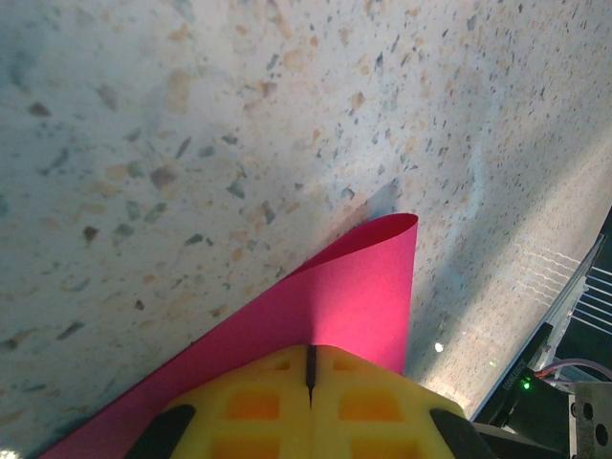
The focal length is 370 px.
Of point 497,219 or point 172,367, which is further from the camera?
point 497,219

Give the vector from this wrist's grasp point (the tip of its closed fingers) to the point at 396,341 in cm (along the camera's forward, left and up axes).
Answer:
(3.2, -2.9, -0.4)

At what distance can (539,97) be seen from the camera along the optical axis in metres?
0.142

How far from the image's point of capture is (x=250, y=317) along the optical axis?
7.4 cm

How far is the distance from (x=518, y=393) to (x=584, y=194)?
0.217 meters

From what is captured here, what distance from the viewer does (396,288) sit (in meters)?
0.108

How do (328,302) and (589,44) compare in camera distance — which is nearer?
(328,302)

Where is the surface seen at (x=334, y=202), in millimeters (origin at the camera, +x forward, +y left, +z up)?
(79, -6, 6)

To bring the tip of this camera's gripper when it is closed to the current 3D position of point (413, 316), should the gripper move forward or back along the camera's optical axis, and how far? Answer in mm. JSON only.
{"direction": "forward", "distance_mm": 44}

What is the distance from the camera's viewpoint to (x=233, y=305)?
70mm

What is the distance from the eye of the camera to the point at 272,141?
62 mm

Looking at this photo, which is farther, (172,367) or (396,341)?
(396,341)

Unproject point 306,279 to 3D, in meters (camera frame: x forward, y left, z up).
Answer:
(0.080, 0.000, -0.011)

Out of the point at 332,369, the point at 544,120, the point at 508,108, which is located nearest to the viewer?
the point at 332,369

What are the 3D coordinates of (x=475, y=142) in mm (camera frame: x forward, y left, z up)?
(117, -54, 27)

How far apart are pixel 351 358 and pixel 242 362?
0.076ft

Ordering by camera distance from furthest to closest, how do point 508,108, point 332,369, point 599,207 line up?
point 599,207, point 508,108, point 332,369

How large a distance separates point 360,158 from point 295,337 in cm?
4.3

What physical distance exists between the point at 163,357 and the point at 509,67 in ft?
0.406

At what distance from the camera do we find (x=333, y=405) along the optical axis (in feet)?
0.205

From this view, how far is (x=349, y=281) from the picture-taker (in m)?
0.091

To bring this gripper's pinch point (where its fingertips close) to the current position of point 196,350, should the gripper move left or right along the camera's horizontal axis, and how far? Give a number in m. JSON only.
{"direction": "left", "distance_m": 0.021}

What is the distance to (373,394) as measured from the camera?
0.224 ft

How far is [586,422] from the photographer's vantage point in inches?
5.37

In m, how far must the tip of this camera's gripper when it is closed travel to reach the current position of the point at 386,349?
0.039

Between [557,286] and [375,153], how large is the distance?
41.1 cm

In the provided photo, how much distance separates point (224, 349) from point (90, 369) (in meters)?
0.023
